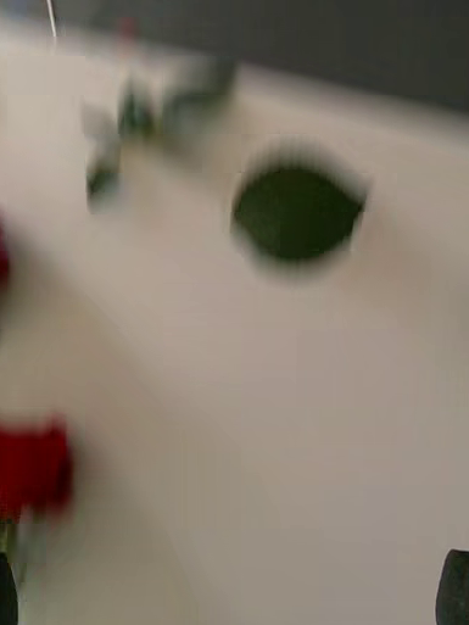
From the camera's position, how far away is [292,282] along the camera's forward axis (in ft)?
1.19

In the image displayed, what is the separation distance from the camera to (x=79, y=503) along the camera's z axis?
36.5cm

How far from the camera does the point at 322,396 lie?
1.132ft

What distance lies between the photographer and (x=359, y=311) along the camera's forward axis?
1.151ft

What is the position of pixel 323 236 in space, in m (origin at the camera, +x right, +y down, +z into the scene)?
(0.066, -0.056, 0.361)

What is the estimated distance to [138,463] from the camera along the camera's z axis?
36.2cm

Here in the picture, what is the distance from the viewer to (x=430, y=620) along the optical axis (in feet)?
1.00

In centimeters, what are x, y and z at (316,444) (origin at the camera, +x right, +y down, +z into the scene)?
(5.8, 9.4, 34.0)

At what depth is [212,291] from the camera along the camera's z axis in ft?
1.23

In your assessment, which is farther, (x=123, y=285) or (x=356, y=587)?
(x=123, y=285)

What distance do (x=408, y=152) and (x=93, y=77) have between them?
0.28 metres

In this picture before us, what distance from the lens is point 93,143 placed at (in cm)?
41.9

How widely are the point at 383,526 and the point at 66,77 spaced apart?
17.98 inches

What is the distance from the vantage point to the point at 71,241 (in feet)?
1.33

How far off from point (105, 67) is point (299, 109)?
18.2 centimetres

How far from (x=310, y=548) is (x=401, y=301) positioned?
0.19 m

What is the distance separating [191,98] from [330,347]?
9.38 inches

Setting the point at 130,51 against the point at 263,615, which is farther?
the point at 130,51

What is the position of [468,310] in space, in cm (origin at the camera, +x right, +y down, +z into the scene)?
(16.2, -0.1, 33.7)

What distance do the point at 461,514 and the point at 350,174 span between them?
25.2 cm

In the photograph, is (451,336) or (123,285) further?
(123,285)
